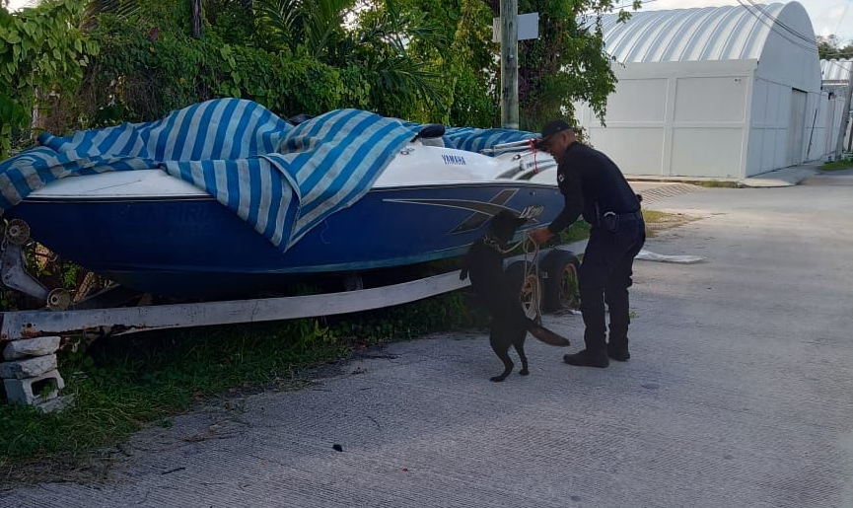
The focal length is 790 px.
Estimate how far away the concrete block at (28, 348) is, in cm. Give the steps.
Opposite edges: (3, 352), (60, 343)
True span: about 31.1 cm
Span in the image = sqrt((60 - 3)^2 + (352 - 343)^2) = 58 px
Depth = focal length * true span / span in the image = 790 * 31.1 / 58 = 423.6 cm
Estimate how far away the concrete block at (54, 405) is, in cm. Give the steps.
Opposite edges: (34, 407), (75, 399)
True span: about 22.8 cm
Span in the image = sqrt((75 - 34)^2 + (407 - 399)^2) = 42 px
Depth = focal length * true span / span in the image = 790 * 22.8 / 42 = 428.9 cm
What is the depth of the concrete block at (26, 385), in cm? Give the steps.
Opposite edges: (6, 394), (64, 383)
True span: about 32.0 cm
Span in the image = sqrt((64 - 6)^2 + (394 - 383)^2) = 59 px
Depth = focal length * true span / span in the image = 790 * 32.0 / 59 = 428.5 cm
